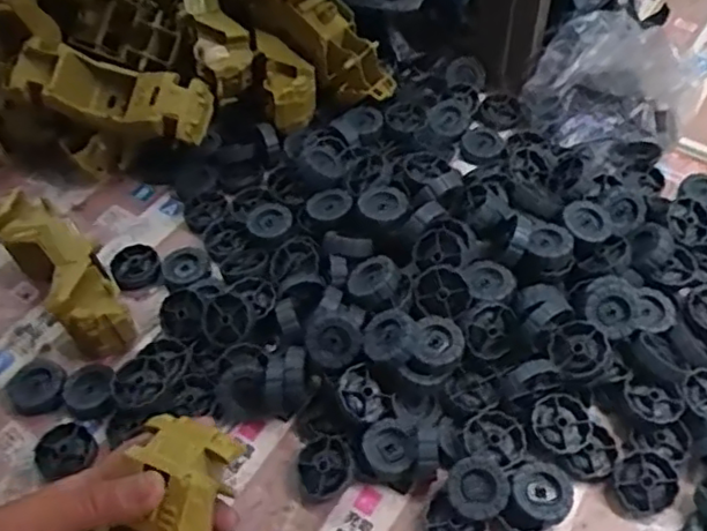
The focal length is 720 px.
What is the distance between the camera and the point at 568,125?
658 mm

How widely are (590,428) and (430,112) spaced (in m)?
0.339

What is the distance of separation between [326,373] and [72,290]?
196 millimetres

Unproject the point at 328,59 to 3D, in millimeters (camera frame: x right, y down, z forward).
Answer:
(-23, -194, 681)

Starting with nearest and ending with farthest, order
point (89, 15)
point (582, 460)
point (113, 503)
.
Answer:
point (113, 503), point (582, 460), point (89, 15)

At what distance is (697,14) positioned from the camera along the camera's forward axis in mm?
807

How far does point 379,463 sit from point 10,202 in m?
0.365

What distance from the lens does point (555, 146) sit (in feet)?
2.174

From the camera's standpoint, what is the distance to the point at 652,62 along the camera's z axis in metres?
0.635

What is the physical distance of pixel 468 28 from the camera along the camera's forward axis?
0.738m

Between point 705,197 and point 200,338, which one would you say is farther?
point 705,197

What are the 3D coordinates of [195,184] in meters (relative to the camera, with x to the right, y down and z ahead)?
(-0.145, -0.075, 0.665)

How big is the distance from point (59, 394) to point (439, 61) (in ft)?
1.531

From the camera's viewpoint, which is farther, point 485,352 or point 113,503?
point 485,352

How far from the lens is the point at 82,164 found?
667 mm

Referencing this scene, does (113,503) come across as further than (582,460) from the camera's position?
No

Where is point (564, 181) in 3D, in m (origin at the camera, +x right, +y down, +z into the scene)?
(0.171, -0.068, 0.587)

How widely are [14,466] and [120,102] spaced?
1.082 feet

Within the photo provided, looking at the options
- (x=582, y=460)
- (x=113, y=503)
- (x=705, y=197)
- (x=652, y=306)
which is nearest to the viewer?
(x=113, y=503)

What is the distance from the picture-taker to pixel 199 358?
0.539 meters

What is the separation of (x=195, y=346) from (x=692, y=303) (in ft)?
1.225

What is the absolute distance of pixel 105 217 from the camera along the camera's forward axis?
64.6 centimetres

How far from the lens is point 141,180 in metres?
0.692
